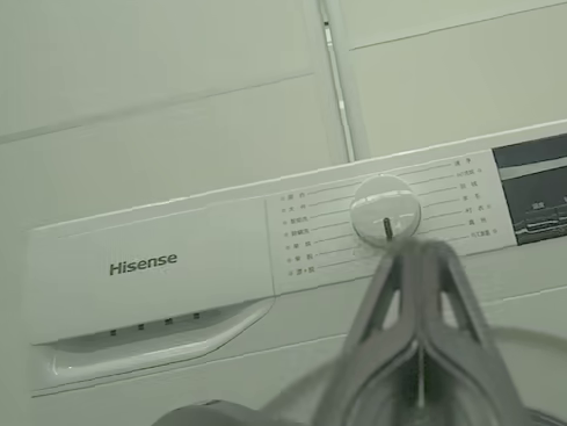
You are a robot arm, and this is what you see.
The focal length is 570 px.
[request] What distance is the point at column 254, row 347 from the camera at? Give it in cm.
[reply] Roughly 41.0 cm.
[request] Less than 20 cm between the lens and the point at column 545, row 404?
[reply] No.
[request] What is the distance between the camera and the point at column 50, row 402? Give it in cm.
[reply] Roughly 44.5 cm.
[request] What distance separates the point at column 121, row 402 from the camera? Give it in cm.
[reply] Roughly 43.1 cm.
[request] Are the camera and the point at column 202, row 334 separated by more than 85 cm?
[reply] No.
[request] Could you work out the distance between the point at column 50, row 402 and the point at column 545, row 404? Give it in cm.
[reply] Roughly 34.9 cm.
[request] Compute the norm of the vector from the point at column 211, row 381 to the point at column 284, row 297. Give it in cm.
[reply] Roughly 7.5 cm.
